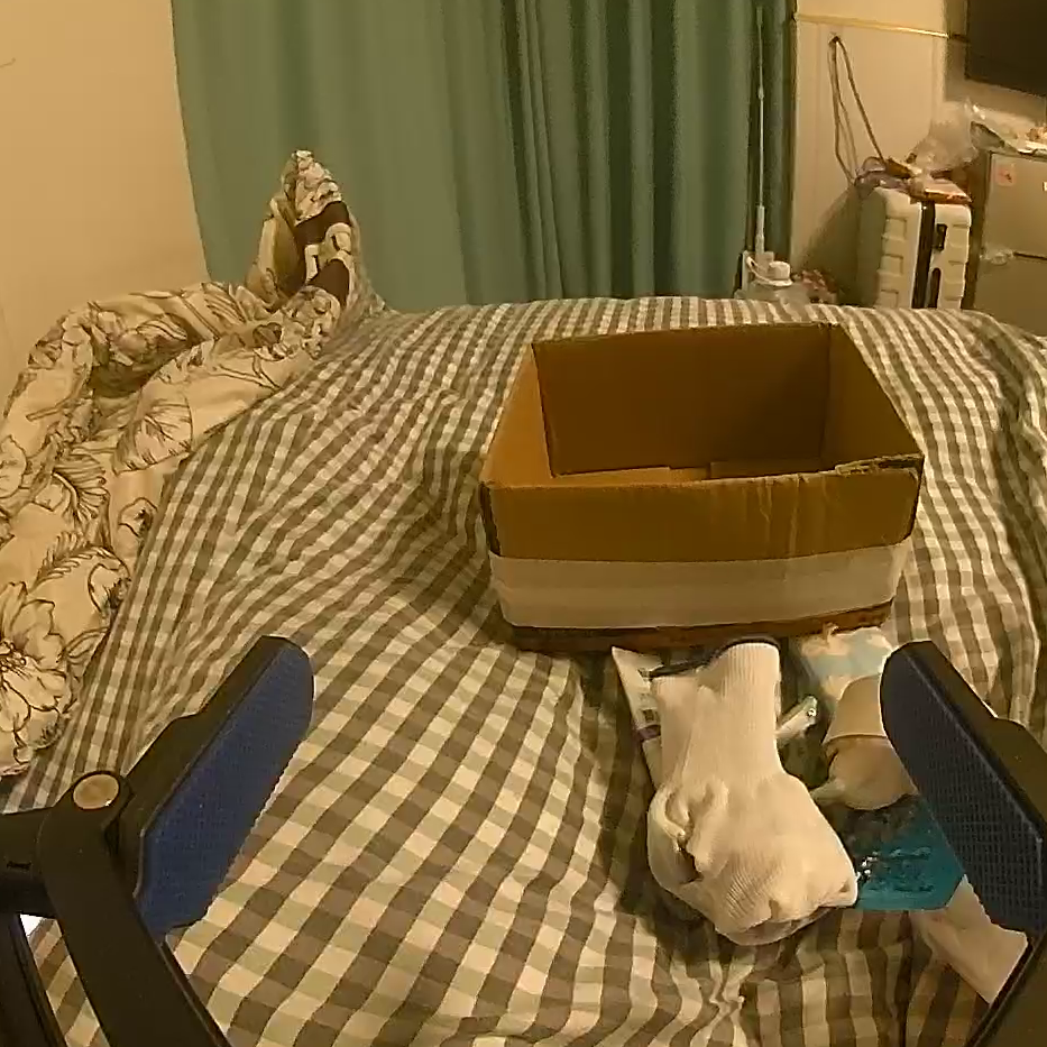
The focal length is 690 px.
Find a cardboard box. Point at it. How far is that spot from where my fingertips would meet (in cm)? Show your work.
Where the fingertips would meet: pixel (595, 628), depth ≈ 13.1 cm
Cardboard box: pixel (674, 487), depth ≈ 31.2 cm
Ahead = object depth − fingertip depth = 31.2 − 13.1 = 18.1 cm
Right of the fingertips ≈ 3.6 cm
Down from the fingertips ≈ -1.7 cm
Straight-line distance = √(ahead² + right² + down²) = √(18.1² + 3.6² + (-1.7)²) = 18.5 cm
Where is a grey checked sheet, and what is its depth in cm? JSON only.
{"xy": [438, 938], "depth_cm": 16.8}
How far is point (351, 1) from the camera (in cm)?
105.7
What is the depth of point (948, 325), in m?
0.671
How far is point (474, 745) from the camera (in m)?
0.262
